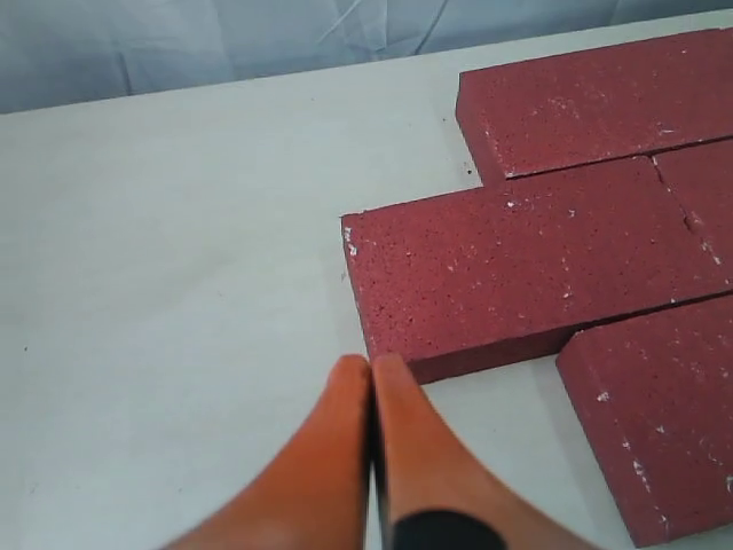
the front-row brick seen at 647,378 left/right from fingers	Right by 16.6 centimetres.
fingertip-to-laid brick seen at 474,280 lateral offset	Right by 7.2 centimetres.
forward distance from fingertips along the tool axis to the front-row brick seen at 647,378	18.9 centimetres.
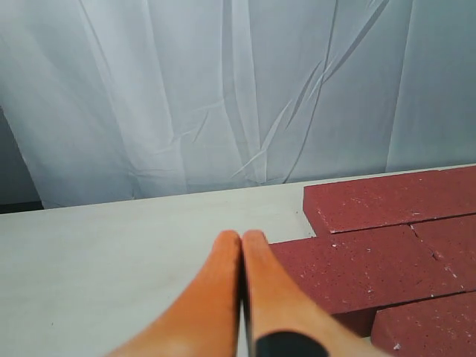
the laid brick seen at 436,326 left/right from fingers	Right by 20.1 centimetres.
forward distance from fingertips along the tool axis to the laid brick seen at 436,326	19.1 centimetres.
